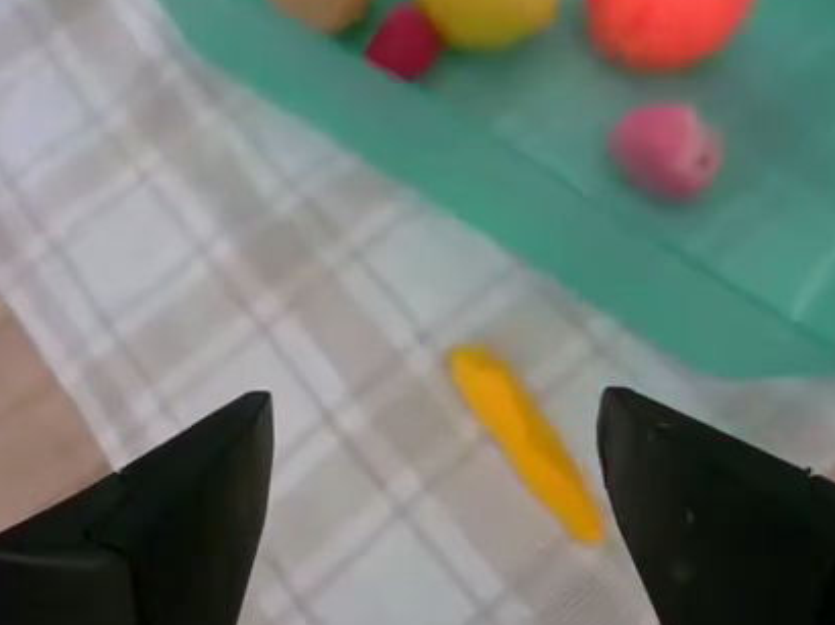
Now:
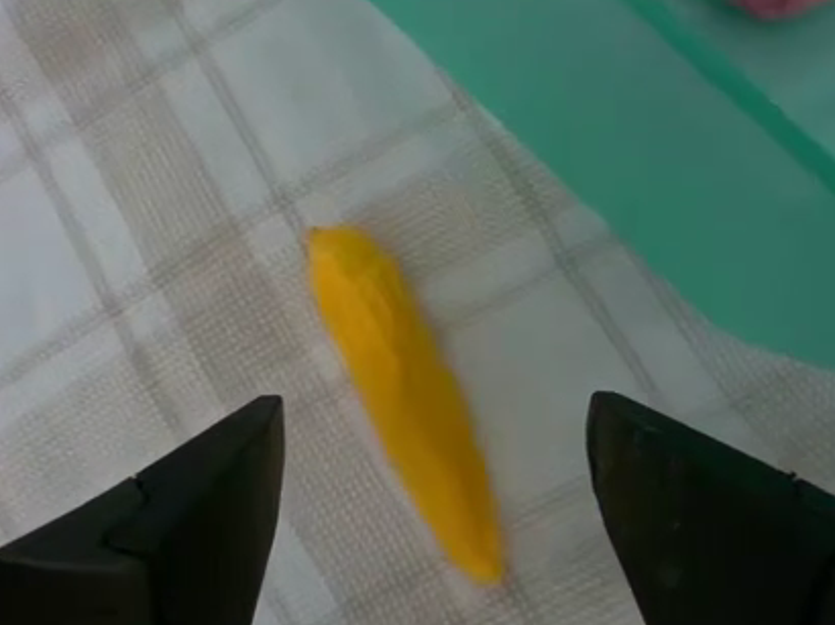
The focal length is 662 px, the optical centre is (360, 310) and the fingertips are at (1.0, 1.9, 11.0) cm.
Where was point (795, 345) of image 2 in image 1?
[743, 369]
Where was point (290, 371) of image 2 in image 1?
[449, 438]
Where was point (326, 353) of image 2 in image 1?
[469, 423]
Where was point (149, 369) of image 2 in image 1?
[357, 452]
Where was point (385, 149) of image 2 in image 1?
[480, 299]
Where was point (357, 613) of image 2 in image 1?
[519, 586]
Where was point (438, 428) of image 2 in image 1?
[550, 454]
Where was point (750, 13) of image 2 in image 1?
[665, 201]
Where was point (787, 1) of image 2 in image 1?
[683, 192]
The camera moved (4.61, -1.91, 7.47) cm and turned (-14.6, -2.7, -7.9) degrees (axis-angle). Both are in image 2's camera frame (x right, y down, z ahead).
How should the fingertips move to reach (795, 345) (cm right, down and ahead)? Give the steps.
In image 1: (743, 369)
Lens distortion: small
Without the rotation = (743, 369) rotated by (14.6, 2.7, 7.9) degrees = (785, 255)
Disparity in y = 255 − 345 = -90 px
Pixels from centre = 255 − 310 = -55 px
Depth = (focal length × move down − pixels from centre × move ahead) / disparity = (662 × (-1.91) − (-55) × 7.47) / (-90) = (-1264.42 − (-410.85)) / (-90) = -853.57 / (-90) = 9.5 cm
Right of the camera = (x − centre x) × depth / focal length = (795 − 360) × 9.5 / 662 = 6.2 cm
Down from the camera = (y − centre y) × depth / focal length = (345 − 310) × 9.5 / 662 = 0.5 cm
Offset = (right, down, depth) − fingertips = (6.2, 0.5, 9.5) − (1.0, 1.9, 11.0) = (5.2, -1.4, -1.5) cm
Is that point where the fingertips would close? no
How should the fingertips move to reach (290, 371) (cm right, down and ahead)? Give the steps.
In image 1: (449, 438)
Lens distortion: small
Without the rotation = (449, 438) rotated by (14.6, 2.7, 7.9) degrees = (472, 281)
Disparity in x = 472 − 290 = 182 px
Pixels from centre = 472 − 360 = 112 px
Depth = (focal length × move right − pixels from centre × move ahead) / disparity = (662 × 4.61 − 112 × 7.47) / 182 = (3051.82 − 836.64) / 182 = 2215.18 / 182 = 12.2 cm
Right of the camera = (x − centre x) × depth / focal length = (290 − 360) × 12.2 / 662 = -1.3 cm
Down from the camera = (y − centre y) × depth / focal length = (371 − 310) × 12.2 / 662 = 1.1 cm
Offset = (right, down, depth) − fingertips = (-1.3, 1.1, 12.2) − (1.0, 1.9, 11.0) = (-2.3, -0.8, 1.2) cm
Is that point where the fingertips would close? maybe
